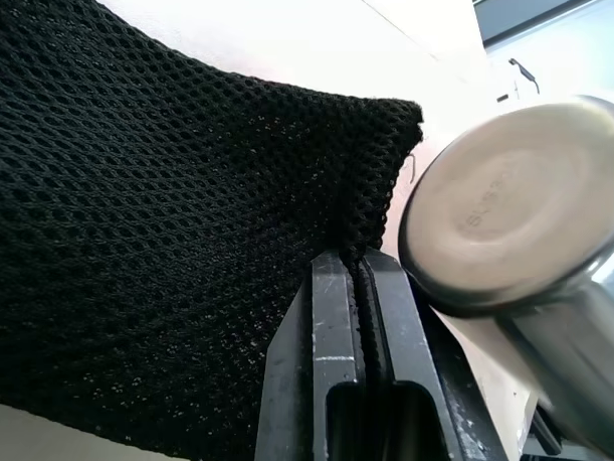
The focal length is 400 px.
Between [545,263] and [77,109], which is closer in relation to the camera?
[545,263]

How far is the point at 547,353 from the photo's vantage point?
69 mm

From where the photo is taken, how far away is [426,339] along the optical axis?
63mm

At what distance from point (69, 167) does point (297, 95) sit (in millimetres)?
61

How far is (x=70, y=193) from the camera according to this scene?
0.255 feet

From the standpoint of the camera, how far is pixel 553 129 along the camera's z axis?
3.02 inches

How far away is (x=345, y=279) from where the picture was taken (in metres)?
0.073

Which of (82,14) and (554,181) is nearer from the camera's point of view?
(554,181)

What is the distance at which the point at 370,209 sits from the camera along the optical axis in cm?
9.3

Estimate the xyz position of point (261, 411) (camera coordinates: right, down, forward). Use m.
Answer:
(-0.006, 0.025, 0.054)

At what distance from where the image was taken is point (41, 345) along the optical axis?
0.065 m

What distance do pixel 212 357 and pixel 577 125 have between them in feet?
0.275

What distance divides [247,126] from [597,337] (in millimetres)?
93

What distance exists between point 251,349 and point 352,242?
3.3cm

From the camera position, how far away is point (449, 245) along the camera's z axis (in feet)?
0.264

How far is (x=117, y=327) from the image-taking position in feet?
0.235

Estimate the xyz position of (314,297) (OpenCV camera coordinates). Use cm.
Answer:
(0.1, 1.1, 6.8)

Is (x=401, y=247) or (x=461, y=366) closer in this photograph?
(x=461, y=366)

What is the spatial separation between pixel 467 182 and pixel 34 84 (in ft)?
0.318

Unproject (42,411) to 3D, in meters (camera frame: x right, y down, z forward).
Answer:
(-0.044, 0.030, 0.065)

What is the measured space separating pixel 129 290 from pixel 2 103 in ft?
0.152
